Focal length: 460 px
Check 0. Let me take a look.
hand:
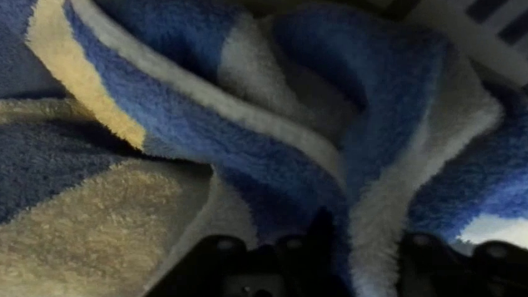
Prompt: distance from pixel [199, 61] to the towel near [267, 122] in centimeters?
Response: 3.7

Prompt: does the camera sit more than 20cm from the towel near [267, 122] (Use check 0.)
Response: no

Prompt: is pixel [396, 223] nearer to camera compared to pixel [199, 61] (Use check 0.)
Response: yes

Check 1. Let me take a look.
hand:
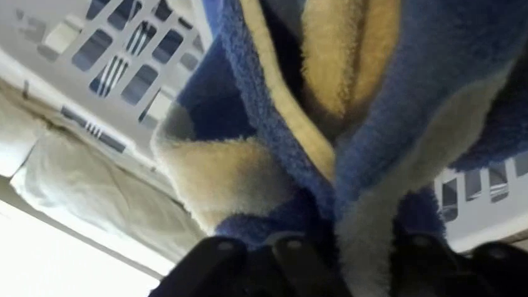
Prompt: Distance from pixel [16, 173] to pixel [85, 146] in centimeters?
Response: 31.0

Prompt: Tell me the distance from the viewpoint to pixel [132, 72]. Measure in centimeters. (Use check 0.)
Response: 17.0

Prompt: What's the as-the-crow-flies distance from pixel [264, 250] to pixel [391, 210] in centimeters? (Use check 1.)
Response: 3.7

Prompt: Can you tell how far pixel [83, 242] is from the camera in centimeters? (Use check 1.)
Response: 150.3

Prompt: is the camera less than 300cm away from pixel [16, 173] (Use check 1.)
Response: yes

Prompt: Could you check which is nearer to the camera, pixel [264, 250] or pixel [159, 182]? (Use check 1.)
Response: pixel [264, 250]

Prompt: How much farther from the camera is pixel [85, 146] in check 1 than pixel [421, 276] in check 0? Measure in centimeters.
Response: 101.3

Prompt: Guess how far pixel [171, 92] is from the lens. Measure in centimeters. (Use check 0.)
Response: 16.6

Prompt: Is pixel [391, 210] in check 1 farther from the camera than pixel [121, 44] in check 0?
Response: no

